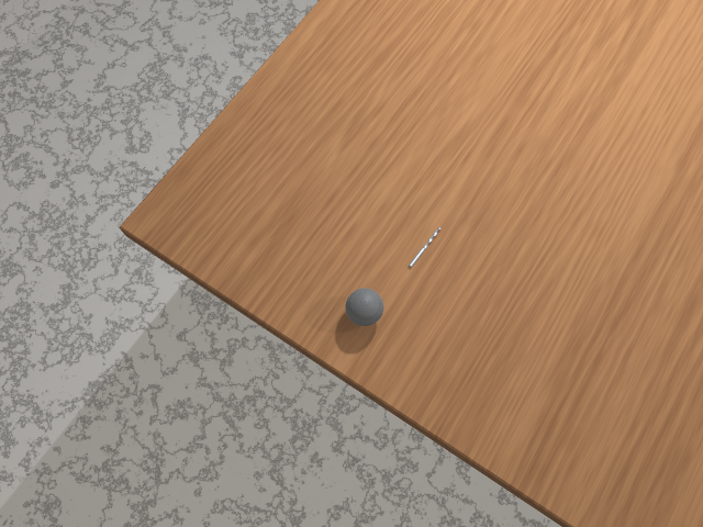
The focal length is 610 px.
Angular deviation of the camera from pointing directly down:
21 deg
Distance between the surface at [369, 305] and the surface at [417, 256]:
0.095 meters
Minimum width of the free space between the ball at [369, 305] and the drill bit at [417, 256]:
0.055 meters
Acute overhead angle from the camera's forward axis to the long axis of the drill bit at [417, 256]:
36 deg
